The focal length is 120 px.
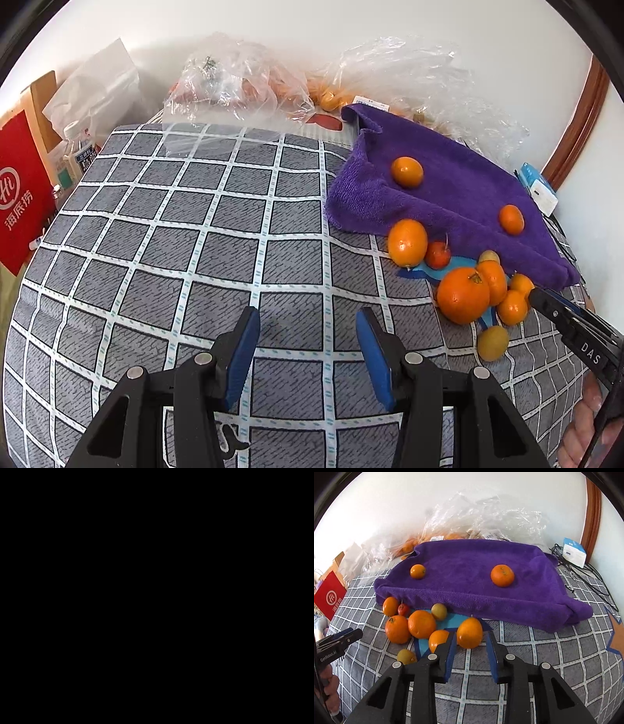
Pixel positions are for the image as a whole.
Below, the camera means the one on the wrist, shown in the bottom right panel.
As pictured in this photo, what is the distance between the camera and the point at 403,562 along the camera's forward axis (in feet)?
0.79

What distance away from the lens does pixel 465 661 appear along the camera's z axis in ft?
0.44

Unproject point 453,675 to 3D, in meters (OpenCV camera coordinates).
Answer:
(-0.021, 0.083, 0.121)

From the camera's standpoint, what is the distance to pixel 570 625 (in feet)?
0.47

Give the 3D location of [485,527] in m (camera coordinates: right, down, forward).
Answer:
(0.045, -0.238, 0.317)

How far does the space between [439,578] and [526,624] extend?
0.601 feet

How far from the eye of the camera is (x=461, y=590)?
0.672 feet

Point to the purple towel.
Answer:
(469, 592)

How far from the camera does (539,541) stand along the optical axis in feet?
1.03

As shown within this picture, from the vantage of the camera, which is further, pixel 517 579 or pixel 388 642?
pixel 517 579

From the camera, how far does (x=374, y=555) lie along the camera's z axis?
29.1 cm

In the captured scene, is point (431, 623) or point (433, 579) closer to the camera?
point (431, 623)

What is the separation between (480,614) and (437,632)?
0.06 meters

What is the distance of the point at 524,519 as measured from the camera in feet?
0.90

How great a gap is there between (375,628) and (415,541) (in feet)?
1.15

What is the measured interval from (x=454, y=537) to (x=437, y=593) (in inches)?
10.37

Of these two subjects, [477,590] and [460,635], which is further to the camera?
[477,590]

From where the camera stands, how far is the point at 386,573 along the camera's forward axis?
0.27 m
